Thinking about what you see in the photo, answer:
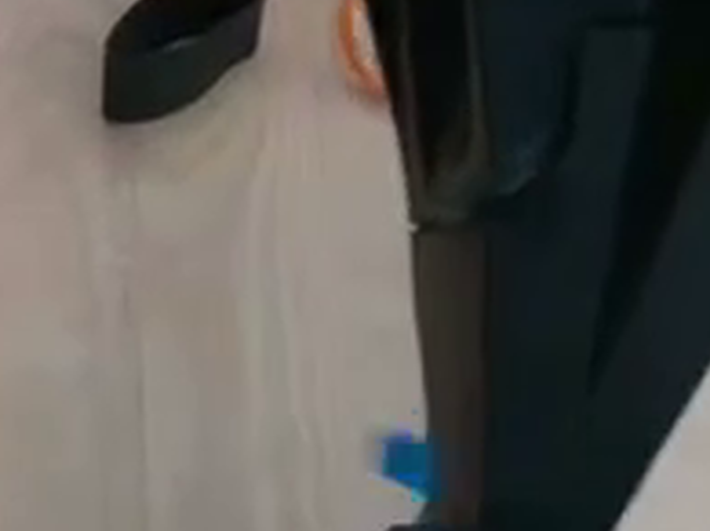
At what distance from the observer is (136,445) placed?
24.5cm

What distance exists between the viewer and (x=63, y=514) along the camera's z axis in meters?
0.232

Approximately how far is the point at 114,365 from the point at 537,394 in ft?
0.565

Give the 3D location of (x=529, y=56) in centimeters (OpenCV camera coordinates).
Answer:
(1.4, -1.7, 9.7)

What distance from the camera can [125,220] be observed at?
290 millimetres

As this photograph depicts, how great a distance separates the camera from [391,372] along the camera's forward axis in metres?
0.268

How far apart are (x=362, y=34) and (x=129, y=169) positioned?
0.088m

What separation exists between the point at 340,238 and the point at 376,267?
1.2cm

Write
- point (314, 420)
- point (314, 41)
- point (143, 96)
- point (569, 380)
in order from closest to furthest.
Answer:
1. point (569, 380)
2. point (314, 420)
3. point (143, 96)
4. point (314, 41)

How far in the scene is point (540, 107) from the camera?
0.319ft

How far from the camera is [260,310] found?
0.276 meters

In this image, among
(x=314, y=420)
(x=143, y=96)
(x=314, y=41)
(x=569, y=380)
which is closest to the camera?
(x=569, y=380)

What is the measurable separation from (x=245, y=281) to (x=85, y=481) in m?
0.065

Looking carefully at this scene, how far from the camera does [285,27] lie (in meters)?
0.353

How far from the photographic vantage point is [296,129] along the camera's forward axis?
1.055 ft

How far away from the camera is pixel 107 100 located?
0.308 m

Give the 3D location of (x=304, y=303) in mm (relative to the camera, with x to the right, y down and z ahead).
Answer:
(-11, 9, 279)

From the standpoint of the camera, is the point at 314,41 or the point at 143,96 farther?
the point at 314,41

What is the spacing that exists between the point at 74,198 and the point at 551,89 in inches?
8.31

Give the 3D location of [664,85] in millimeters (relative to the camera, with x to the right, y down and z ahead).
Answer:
(28, -16, 107)

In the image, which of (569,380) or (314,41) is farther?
(314,41)
